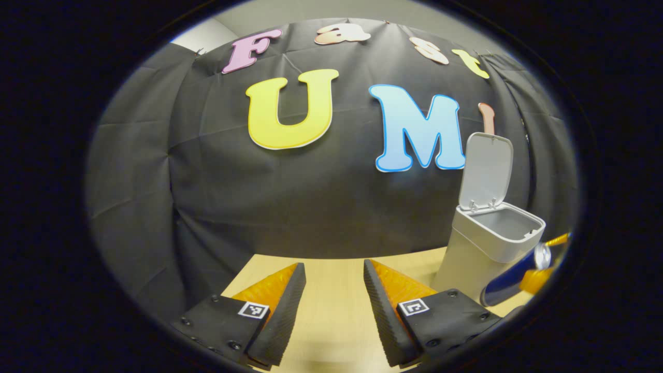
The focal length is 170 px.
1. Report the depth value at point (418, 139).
18.4 in or so.
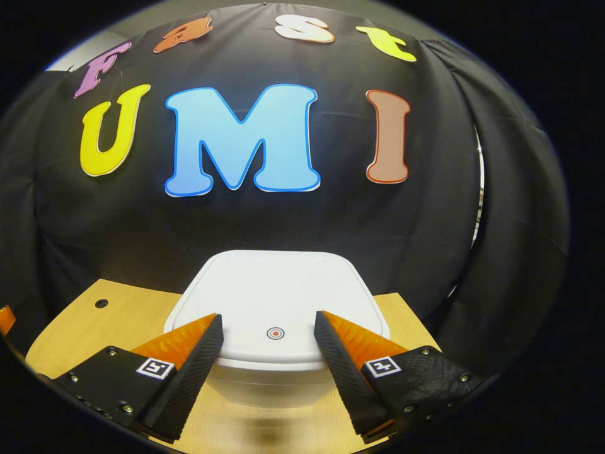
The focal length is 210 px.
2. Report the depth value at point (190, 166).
14.2 in or so.
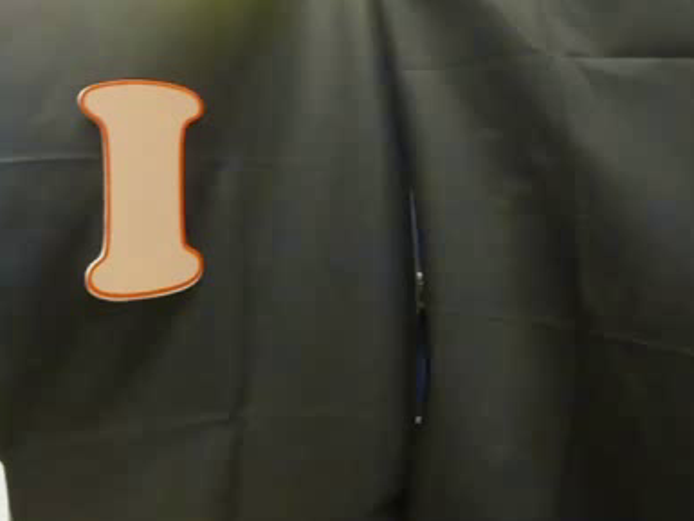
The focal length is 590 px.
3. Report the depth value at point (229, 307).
27.6 in or so.
